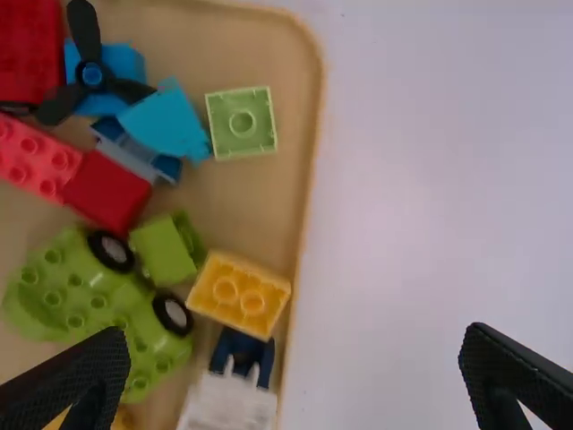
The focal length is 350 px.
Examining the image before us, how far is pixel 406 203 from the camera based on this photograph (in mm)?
211

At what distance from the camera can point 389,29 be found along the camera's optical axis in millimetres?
194

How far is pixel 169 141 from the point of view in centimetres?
16.6

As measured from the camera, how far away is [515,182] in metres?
0.21

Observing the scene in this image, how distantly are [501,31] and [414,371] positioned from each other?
0.21m

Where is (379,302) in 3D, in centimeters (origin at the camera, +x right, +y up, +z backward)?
(5.3, -5.3, -22.0)

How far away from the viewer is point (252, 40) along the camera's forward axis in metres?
0.19

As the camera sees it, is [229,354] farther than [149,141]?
Yes

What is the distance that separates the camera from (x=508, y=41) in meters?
0.20

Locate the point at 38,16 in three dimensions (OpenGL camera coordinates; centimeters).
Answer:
(-11.7, 9.3, -16.0)

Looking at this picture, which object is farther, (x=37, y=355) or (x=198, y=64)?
(x=37, y=355)

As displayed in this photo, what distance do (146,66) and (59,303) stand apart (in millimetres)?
132

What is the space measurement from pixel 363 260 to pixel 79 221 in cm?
16.9

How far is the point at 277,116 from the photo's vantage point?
0.20 meters

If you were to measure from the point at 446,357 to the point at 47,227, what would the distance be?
259 millimetres

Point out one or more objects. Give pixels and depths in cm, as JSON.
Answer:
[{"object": "yellow two-stud-wide brick", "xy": [239, 295], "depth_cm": 19.0}, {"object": "light green block", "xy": [243, 124], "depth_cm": 17.6}, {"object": "wooden tray", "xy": [309, 166], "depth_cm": 20.0}]

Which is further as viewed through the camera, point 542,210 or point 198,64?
point 542,210

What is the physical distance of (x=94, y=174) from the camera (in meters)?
0.17
